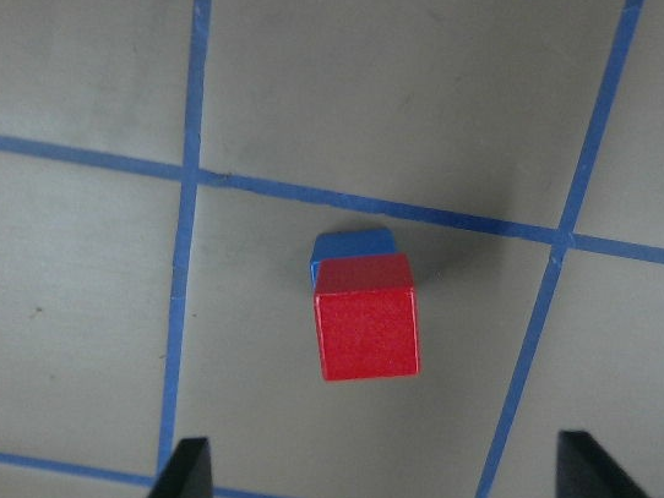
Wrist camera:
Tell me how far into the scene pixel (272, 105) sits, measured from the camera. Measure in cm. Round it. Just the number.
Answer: 34
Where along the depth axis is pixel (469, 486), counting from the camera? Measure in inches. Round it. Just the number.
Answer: 17
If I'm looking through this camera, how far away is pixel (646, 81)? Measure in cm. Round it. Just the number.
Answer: 32
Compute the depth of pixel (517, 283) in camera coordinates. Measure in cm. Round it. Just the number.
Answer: 37
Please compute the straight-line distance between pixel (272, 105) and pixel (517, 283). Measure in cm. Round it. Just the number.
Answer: 19
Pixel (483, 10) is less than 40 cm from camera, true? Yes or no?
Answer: Yes.
